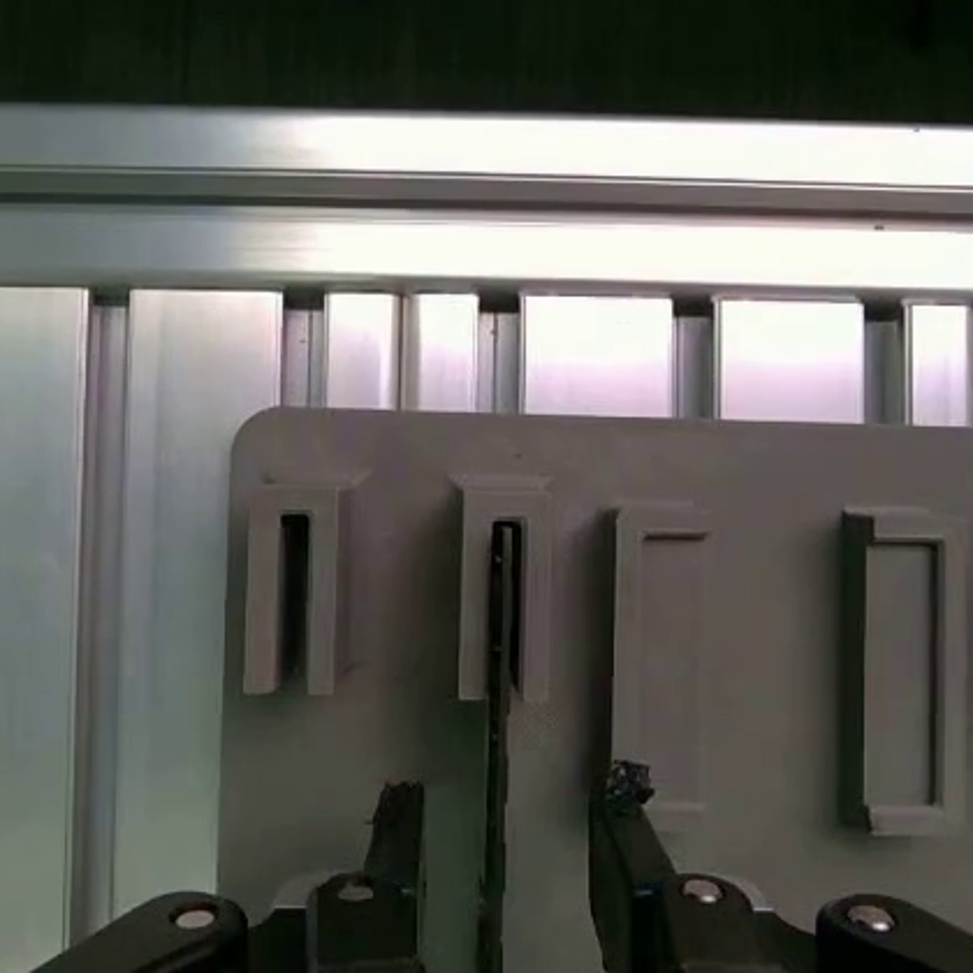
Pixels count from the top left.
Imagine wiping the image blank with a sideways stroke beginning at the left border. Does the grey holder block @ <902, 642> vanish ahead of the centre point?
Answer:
No.
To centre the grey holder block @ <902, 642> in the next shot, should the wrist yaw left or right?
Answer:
Right.
